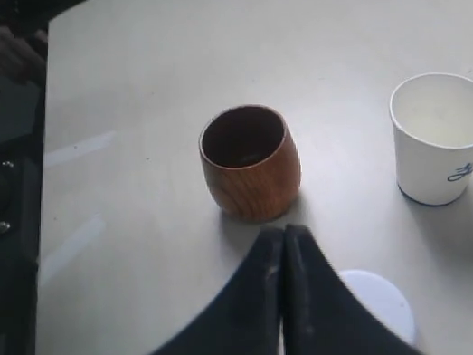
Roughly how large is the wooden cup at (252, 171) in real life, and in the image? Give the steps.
Physical span ~ 9.1 cm
Opposite edges: (236, 107), (265, 220)
Span in pixels = sqrt((265 - 236)**2 + (220 - 107)**2) = 117 px
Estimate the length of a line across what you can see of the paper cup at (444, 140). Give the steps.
Physical span ~ 10.0 cm
Opposite edges: (444, 73), (444, 204)
Span in pixels = 204 - 73 = 131 px
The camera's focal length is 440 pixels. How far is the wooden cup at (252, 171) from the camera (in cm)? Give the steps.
Distance from the camera = focal length * physical span / span in pixels = 440 * 9.1 / 117 = 34.2 cm
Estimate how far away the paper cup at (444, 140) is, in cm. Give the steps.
Distance from the camera = focal length * physical span / span in pixels = 440 * 10.0 / 131 = 33.6 cm
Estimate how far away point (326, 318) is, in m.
0.075
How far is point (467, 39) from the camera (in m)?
0.495
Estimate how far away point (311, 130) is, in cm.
43.1
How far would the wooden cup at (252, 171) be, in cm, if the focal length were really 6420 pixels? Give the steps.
Distance from the camera = focal length * physical span / span in pixels = 6420 * 9.1 / 117 = 499.3 cm
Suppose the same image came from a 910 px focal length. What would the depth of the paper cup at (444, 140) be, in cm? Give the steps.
Distance from the camera = focal length * physical span / span in pixels = 910 * 10.0 / 131 = 69.5 cm
